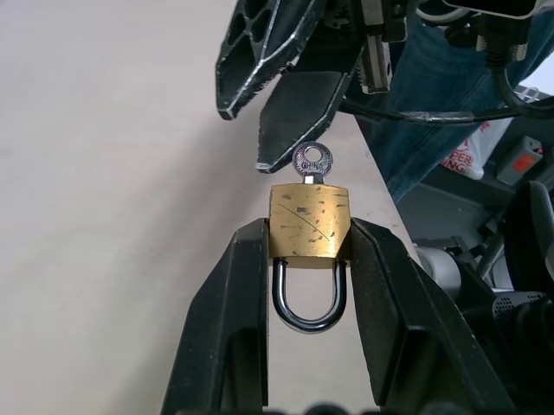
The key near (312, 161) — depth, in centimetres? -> 10.6 centimetres
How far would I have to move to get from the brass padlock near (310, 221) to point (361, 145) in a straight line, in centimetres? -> 23.4 centimetres
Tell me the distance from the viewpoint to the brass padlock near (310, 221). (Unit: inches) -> 3.7 inches
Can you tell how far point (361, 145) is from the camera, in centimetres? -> 31.0 centimetres
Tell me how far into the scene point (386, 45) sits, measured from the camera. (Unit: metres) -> 0.149 metres
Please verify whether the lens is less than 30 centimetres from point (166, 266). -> yes
